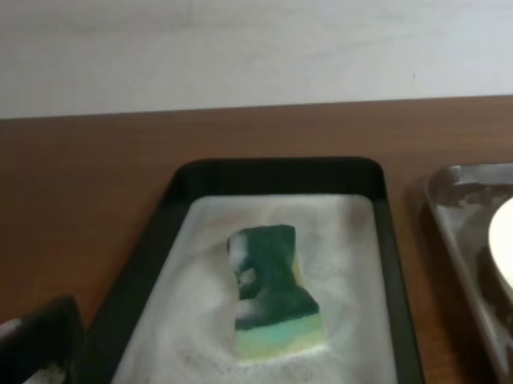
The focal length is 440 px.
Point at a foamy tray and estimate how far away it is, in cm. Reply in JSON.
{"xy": [160, 357], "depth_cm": 28.0}
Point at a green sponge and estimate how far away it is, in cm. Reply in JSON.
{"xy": [278, 319], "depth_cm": 26.6}
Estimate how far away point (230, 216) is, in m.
0.405
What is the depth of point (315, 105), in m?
0.626
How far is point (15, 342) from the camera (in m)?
0.074
